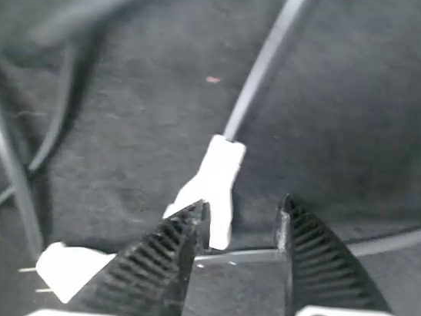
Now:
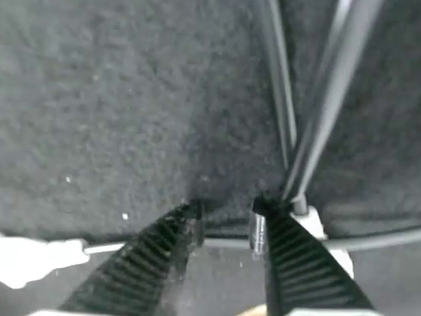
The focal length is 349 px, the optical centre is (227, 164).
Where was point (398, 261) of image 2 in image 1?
out of view
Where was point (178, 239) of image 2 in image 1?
on the gripper
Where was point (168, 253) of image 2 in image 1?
on the gripper
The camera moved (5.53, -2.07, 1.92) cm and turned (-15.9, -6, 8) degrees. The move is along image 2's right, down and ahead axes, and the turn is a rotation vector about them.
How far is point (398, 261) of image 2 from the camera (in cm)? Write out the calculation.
Match in image 1: out of view, so can't triangulate
Depth by eye ≈ 14.6 cm
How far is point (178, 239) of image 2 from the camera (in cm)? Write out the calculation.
Match in image 1: it moves with the camera, so can't triangulate
Depth by eye ≈ 10.7 cm
